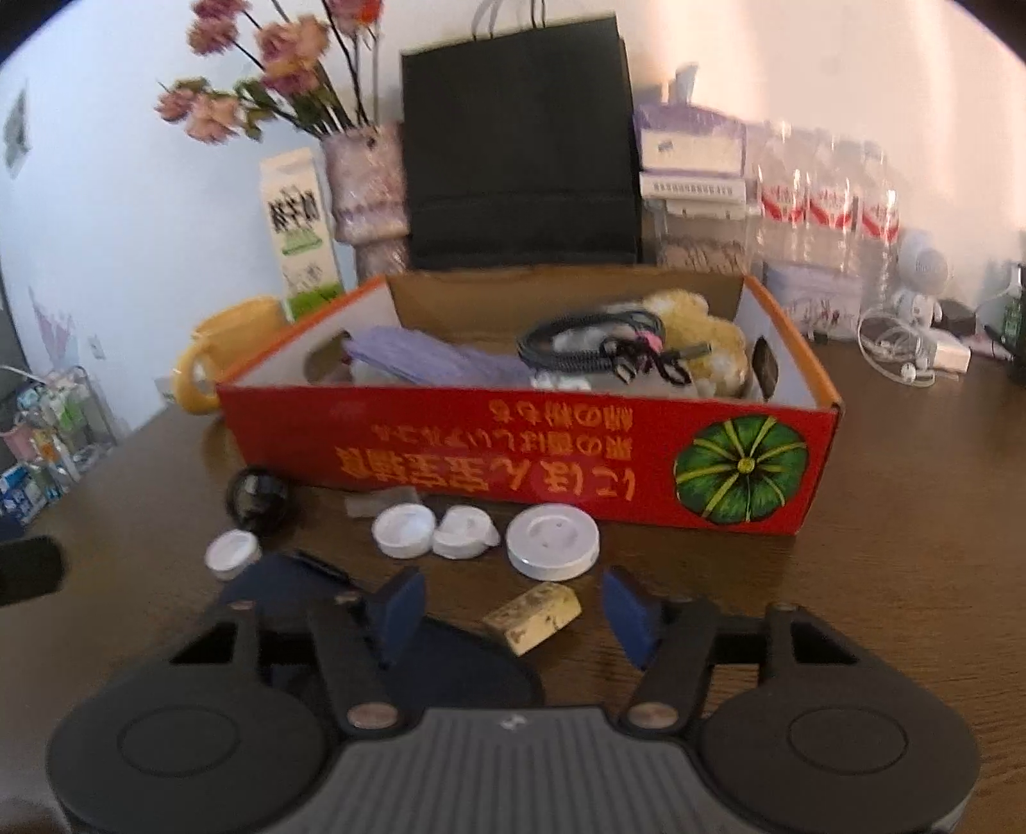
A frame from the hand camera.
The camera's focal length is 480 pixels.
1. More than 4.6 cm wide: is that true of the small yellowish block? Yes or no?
No
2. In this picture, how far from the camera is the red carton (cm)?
Roughly 21 cm
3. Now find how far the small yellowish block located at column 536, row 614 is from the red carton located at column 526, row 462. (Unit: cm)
Roughly 7 cm
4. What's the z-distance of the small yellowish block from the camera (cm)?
Roughly 16 cm
